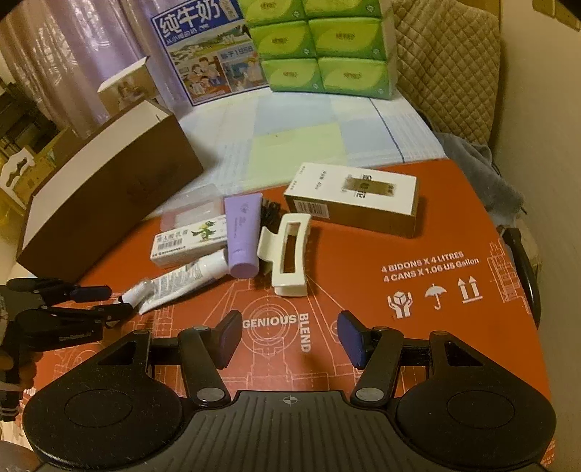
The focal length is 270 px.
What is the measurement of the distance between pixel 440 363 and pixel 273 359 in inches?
7.44

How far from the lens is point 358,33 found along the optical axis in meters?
0.327

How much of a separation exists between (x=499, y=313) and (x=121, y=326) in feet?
1.393

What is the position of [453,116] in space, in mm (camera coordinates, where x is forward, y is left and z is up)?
(610, -468, 386)

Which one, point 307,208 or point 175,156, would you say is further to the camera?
point 175,156

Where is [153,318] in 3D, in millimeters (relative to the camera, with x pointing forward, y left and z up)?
(285, 164, -81)

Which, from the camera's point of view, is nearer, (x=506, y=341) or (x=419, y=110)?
(x=506, y=341)

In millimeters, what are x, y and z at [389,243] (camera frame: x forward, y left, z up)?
(270, -102, 8)

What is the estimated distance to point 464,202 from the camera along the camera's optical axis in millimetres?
274

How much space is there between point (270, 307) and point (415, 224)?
0.584ft

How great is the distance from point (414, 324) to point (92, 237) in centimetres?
44.2

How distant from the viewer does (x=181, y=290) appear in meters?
0.281

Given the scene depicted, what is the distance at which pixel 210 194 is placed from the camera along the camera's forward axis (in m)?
0.362

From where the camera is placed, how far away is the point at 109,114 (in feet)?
1.530

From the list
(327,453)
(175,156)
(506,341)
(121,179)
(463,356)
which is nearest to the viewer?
(327,453)

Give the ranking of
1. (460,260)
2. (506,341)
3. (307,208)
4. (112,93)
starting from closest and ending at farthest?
(506,341) < (460,260) < (307,208) < (112,93)

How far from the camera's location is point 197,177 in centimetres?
41.2

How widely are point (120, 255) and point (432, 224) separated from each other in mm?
432

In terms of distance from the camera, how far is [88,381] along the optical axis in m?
0.050

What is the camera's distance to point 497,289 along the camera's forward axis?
0.687 feet

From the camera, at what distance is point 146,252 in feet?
1.148

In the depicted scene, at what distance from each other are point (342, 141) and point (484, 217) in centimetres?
23.0

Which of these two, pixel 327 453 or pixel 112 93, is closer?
pixel 327 453
